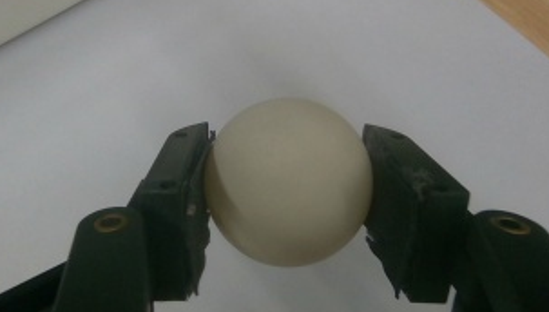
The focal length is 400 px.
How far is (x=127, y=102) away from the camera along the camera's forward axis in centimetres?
21.2

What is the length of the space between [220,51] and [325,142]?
0.526ft

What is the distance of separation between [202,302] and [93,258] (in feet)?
0.45

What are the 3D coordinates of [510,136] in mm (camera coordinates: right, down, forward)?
(135, -11, 236)

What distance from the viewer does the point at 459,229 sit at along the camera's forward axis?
0.245 feet

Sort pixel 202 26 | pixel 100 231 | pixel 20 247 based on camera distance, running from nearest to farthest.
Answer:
1. pixel 100 231
2. pixel 20 247
3. pixel 202 26

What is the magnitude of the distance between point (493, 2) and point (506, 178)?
14.4cm

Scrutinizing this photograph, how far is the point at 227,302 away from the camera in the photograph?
18.8 centimetres

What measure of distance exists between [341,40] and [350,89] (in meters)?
0.03

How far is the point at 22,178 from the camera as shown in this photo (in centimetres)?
19.2

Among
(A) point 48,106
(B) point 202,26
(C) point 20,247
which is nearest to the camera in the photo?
(C) point 20,247

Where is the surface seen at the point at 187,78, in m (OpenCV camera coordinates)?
(-0.050, -0.044, 0.221)

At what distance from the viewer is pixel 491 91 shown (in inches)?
9.62

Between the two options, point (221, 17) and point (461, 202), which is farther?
point (221, 17)

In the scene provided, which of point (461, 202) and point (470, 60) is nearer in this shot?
point (461, 202)

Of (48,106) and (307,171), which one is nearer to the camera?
(307,171)

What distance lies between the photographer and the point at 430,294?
0.08m

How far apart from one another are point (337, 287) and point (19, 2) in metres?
0.22

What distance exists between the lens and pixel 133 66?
0.719 feet

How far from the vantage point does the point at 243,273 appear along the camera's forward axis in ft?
0.63

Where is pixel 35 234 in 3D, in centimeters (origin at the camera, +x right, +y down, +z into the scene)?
(-11.6, 3.8, 18.5)

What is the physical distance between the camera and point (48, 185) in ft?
0.63

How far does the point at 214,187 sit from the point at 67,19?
7.63 inches
